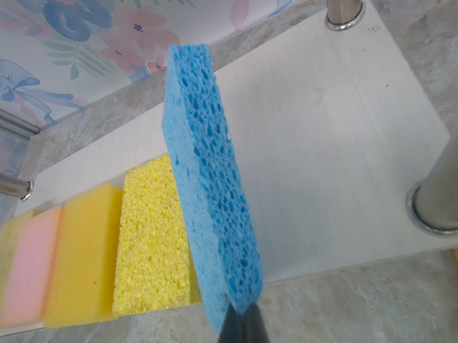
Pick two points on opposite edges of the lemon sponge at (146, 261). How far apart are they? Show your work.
Real span: about 12.4 cm
Edges: (127, 171), (157, 310)
Span in pixels = sqrt((157 - 127)^2 + (310 - 171)^2) = 142 px
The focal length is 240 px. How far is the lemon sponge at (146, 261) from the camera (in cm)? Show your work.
Distance from the camera = focal length * real span / span in pixels = 240 * 12.4 / 142 = 21.0 cm
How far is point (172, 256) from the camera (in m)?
0.180
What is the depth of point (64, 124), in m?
0.517
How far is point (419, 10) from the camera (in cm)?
24.0
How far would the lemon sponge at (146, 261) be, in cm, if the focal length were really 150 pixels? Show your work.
Distance from the camera = focal length * real span / span in pixels = 150 * 12.4 / 142 = 13.1 cm
